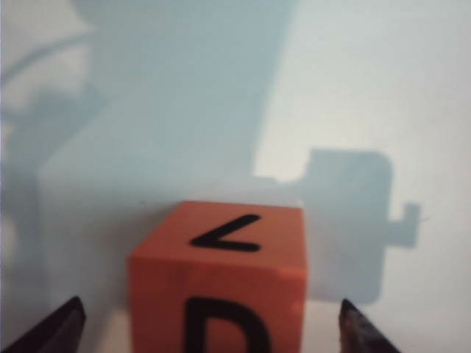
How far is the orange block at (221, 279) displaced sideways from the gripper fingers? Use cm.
0.4 cm to the right
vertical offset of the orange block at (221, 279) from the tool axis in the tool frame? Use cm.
1.2 cm up
